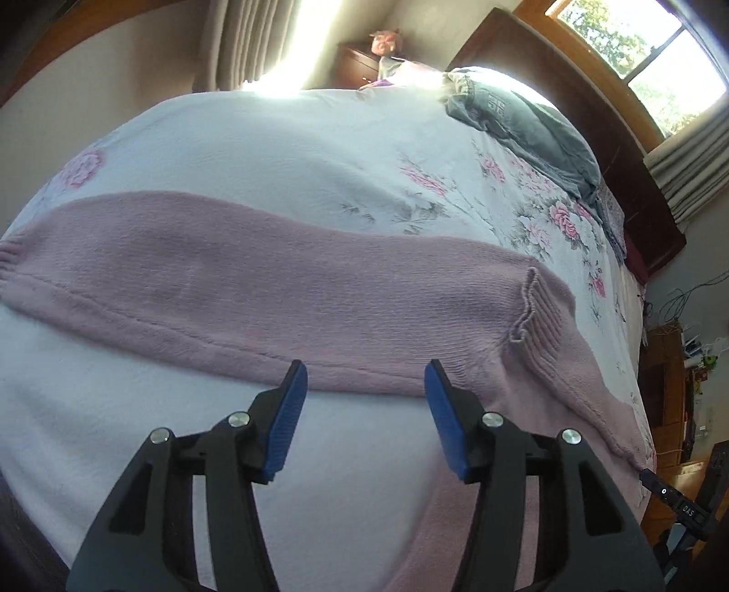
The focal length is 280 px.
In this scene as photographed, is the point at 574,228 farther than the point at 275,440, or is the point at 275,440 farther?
the point at 574,228

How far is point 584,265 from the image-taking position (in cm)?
66.8

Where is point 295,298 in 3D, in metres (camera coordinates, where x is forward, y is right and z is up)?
(0.188, -0.048, 0.001)

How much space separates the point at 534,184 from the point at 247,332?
94.4 cm

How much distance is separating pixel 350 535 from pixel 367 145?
1.609ft

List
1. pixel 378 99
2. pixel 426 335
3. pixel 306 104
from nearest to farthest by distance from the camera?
pixel 426 335 < pixel 306 104 < pixel 378 99

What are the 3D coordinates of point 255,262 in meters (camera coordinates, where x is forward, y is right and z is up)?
(0.185, -0.077, 0.026)

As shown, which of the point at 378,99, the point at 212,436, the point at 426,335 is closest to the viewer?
the point at 212,436

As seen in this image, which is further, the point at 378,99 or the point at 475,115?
the point at 475,115

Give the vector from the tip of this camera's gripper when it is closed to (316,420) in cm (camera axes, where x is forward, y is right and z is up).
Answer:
(2.2, -2.9, -3.6)

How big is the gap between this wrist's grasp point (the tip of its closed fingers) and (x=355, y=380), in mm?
44

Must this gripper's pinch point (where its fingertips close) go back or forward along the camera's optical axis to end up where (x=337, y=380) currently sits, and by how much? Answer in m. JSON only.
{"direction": "forward", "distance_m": 0.038}

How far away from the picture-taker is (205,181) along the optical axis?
7.72 inches

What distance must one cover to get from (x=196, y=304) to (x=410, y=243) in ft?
0.611

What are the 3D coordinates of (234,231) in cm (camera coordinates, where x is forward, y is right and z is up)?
(18.6, -9.7, 5.0)

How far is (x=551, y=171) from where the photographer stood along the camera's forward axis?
2.620ft

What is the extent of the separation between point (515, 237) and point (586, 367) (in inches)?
16.56

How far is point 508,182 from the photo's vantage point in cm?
68.7

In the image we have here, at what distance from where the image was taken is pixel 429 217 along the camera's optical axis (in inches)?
11.41

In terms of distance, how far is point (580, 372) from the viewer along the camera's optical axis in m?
0.232

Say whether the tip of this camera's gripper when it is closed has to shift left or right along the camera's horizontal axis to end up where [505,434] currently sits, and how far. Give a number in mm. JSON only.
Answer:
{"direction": "right", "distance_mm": 41}

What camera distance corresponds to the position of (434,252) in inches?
9.75

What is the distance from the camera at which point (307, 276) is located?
0.198 m

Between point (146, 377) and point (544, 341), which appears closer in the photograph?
point (146, 377)

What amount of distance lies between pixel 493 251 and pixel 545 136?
94.5cm

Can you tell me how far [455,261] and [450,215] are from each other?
3.45 inches

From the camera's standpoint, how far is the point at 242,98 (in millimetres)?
280
